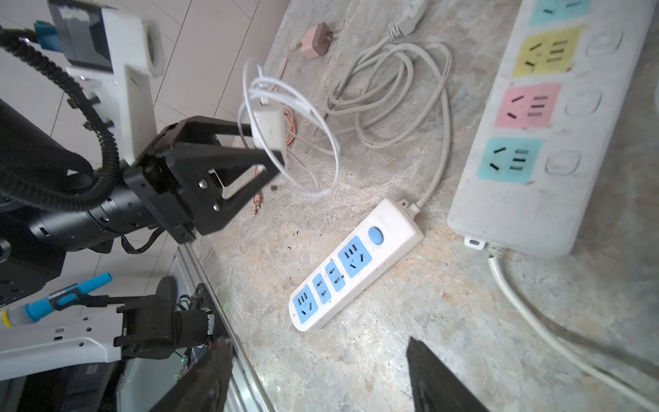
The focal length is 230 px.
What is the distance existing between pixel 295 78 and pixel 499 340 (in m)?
0.501

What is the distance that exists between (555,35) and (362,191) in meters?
0.206

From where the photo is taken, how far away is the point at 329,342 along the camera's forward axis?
11.60 inches

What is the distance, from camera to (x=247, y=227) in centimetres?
47.6

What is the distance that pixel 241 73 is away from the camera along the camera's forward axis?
612mm

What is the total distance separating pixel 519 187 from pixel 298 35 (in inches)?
20.39

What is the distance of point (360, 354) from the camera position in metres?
0.265

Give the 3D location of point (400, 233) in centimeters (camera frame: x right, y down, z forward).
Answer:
(8.4, 1.1, 23.3)

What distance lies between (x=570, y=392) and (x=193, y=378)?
0.795 feet

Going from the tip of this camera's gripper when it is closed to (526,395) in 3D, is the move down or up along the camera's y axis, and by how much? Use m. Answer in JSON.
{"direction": "down", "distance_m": 0.071}

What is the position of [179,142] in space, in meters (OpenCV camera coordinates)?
(-0.110, -0.060, 0.184)

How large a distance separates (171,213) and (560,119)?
29.5 cm

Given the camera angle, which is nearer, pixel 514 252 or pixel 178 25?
pixel 514 252

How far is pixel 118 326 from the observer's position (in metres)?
0.344

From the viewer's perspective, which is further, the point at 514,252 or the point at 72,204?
the point at 514,252

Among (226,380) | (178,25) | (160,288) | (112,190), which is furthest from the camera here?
(160,288)

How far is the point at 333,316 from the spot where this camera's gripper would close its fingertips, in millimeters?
208

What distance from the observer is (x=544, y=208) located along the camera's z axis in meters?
0.166

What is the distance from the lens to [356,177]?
321 millimetres

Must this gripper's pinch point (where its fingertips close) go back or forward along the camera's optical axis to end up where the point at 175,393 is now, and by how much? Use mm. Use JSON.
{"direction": "back", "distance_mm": 27}

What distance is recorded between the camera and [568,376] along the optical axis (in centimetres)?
16.3

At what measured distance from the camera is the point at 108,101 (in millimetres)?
151

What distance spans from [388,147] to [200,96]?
51.8cm

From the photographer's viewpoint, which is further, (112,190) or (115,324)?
(115,324)

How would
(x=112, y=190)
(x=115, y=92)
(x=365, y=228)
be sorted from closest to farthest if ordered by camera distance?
(x=115, y=92) < (x=112, y=190) < (x=365, y=228)

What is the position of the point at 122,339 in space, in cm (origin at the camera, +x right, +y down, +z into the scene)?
(-28.4, 15.9, 33.7)

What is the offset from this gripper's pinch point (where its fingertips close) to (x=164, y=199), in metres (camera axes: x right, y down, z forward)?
(-0.108, -0.065, 0.071)
